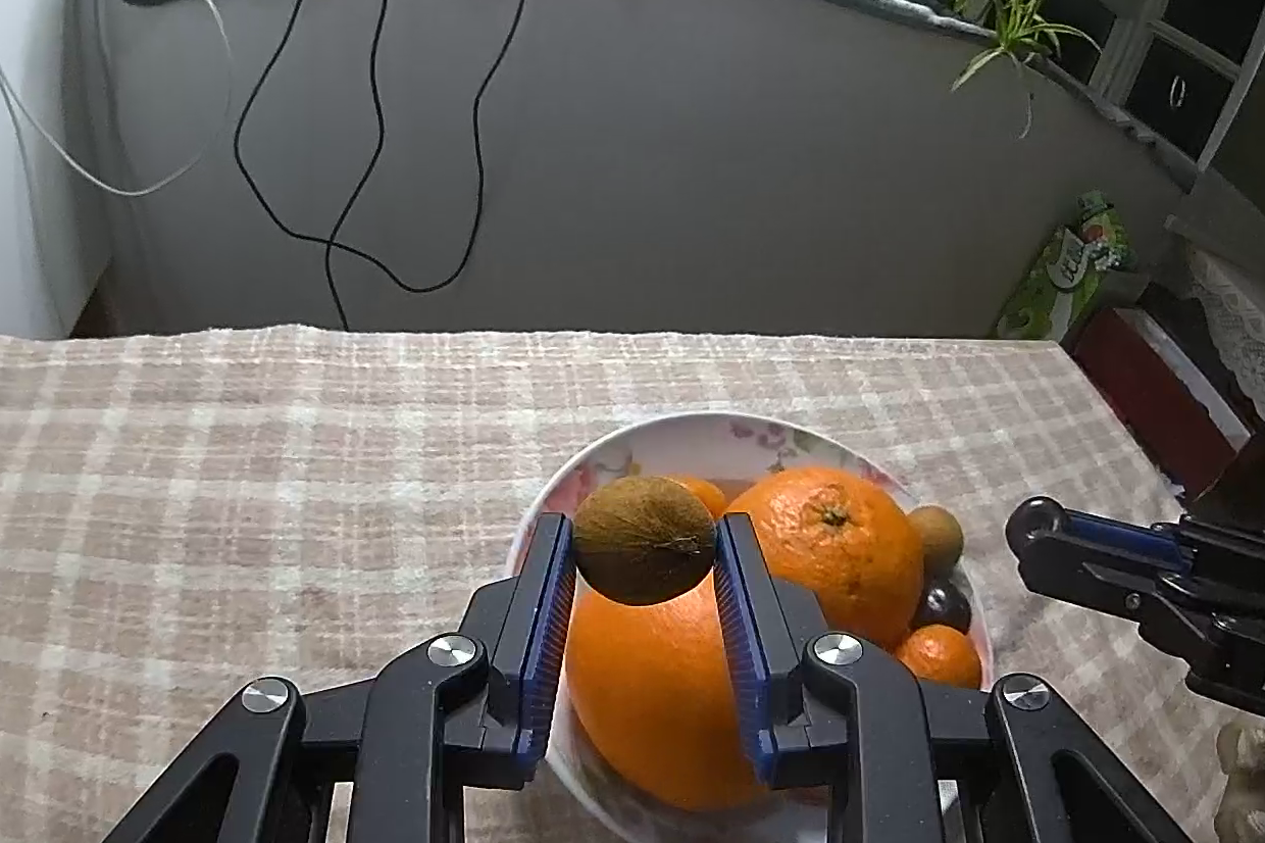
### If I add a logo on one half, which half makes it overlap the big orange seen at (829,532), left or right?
right

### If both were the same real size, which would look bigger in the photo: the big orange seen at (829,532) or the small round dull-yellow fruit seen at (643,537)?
the small round dull-yellow fruit

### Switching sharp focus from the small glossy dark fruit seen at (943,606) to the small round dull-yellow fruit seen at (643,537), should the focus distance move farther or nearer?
nearer

